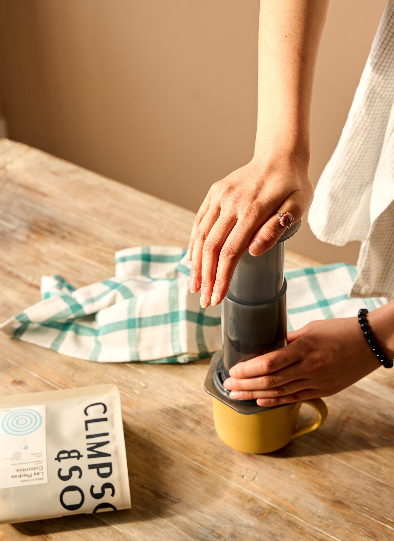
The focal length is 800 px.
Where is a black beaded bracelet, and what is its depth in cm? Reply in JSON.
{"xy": [373, 340], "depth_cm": 85.3}
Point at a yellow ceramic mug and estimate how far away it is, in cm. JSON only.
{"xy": [265, 426], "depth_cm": 84.7}
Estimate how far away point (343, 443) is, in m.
0.898
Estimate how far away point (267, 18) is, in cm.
89.3
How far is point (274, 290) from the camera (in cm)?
78.0
